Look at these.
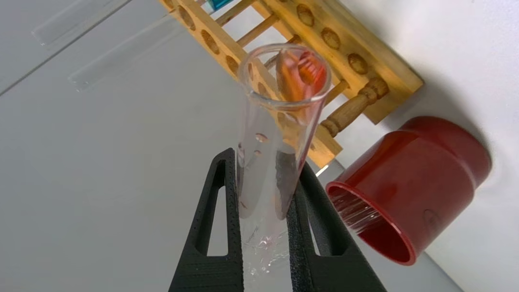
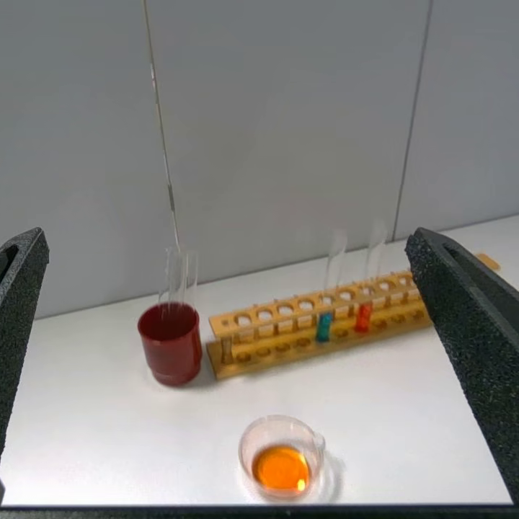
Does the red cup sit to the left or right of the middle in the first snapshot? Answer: right
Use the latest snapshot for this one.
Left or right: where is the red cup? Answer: left
